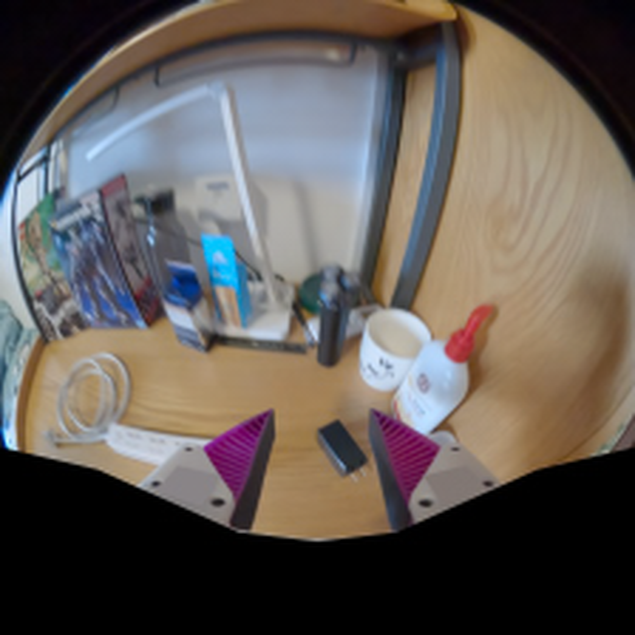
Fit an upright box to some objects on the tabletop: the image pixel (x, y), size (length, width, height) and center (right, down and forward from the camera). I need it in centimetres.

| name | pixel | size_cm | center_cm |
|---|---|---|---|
| black bottle | [330, 299] | [3.5, 1.8, 15.4] | [1.7, 2.2, 33.7] |

